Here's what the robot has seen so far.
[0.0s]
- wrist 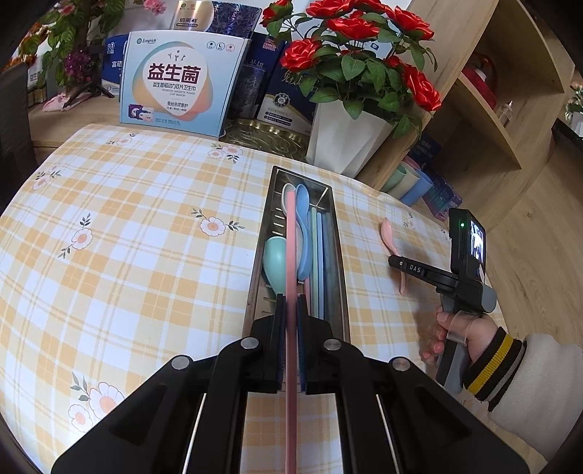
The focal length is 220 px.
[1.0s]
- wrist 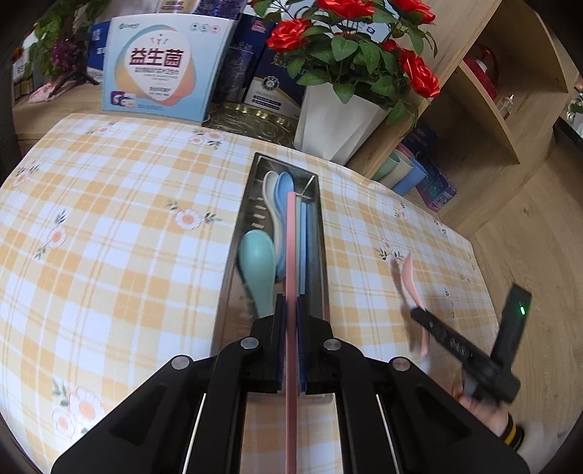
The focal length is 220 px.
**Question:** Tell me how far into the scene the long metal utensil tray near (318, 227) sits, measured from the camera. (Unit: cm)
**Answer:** 25.0 cm

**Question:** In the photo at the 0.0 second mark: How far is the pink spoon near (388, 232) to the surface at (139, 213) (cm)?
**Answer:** 38.6 cm

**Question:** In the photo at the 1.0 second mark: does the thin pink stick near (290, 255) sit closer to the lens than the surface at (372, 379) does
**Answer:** No

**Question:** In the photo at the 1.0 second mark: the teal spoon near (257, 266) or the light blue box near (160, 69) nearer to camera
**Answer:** The teal spoon

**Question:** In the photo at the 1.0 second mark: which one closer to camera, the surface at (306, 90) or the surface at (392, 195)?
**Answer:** The surface at (306, 90)

